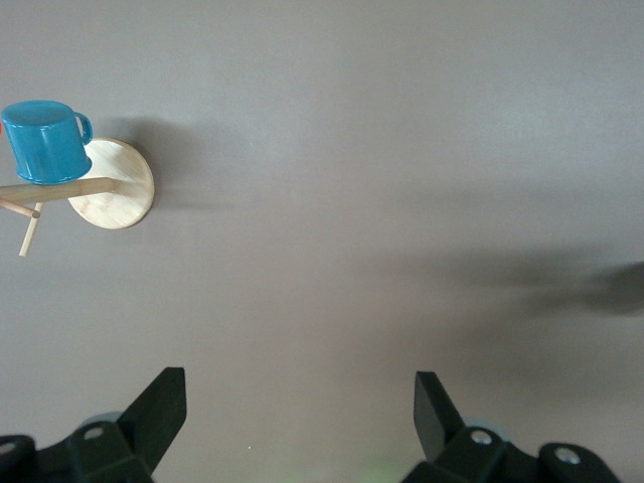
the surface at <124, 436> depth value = 11cm.
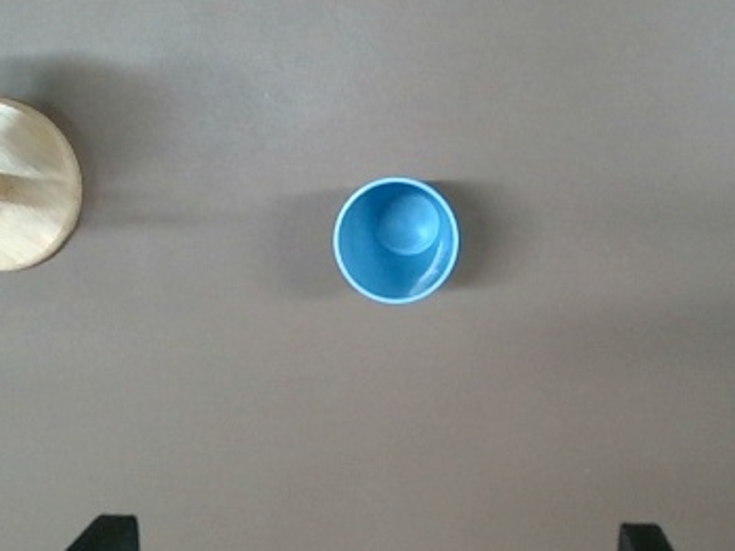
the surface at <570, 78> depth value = 58cm.
